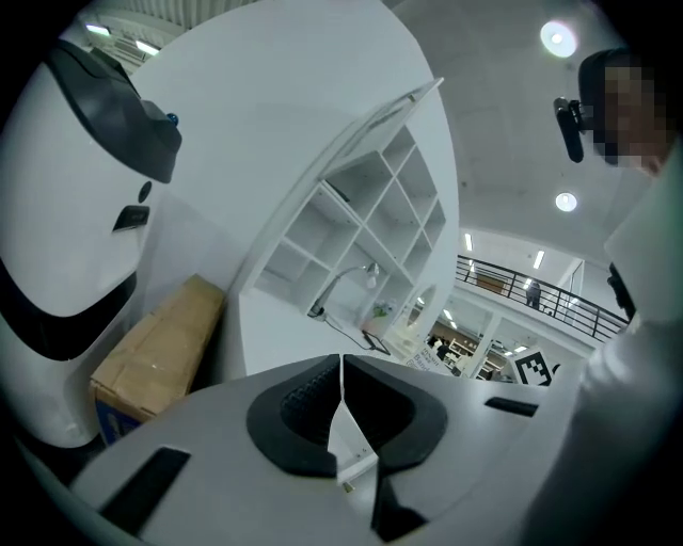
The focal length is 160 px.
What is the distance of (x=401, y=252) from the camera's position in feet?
3.213

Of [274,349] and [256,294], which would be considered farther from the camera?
[256,294]

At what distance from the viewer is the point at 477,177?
3119 millimetres

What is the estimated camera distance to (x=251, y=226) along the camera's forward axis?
671 millimetres

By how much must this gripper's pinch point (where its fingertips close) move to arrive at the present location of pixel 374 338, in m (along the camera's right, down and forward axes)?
(0.232, 0.396, 0.951)

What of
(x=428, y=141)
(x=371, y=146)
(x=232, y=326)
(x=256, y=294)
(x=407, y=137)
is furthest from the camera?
(x=428, y=141)

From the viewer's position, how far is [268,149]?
600 millimetres

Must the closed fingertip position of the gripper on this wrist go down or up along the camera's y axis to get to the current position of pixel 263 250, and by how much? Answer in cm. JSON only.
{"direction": "up", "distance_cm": 14.1}

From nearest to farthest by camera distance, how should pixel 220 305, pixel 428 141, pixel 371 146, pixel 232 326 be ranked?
pixel 371 146 < pixel 232 326 < pixel 220 305 < pixel 428 141

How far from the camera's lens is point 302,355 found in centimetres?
40.7

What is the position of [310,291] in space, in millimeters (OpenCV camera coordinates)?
(-134, 82, 730)

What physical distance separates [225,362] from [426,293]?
6.861 ft

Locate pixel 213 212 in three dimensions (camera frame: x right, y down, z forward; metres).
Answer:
(-0.539, -0.264, 0.568)

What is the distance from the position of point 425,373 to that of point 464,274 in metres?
4.978

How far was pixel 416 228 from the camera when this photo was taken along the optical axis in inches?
38.27

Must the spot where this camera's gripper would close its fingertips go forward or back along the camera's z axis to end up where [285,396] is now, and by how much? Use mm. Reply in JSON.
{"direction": "back", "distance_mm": 52}

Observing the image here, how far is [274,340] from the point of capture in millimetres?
391

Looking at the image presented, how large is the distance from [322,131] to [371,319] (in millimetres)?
1186

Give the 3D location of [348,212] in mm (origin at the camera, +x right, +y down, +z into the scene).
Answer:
(38, -255, 643)

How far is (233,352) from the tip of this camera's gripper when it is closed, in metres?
0.358

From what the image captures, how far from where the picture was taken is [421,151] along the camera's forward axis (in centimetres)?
77.6

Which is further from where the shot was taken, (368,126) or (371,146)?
(368,126)

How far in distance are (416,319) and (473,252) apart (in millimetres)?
4377

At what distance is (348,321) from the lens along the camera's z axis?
112.7cm

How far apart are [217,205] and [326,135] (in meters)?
0.651

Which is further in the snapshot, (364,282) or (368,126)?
(364,282)

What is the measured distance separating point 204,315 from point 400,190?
101.0cm
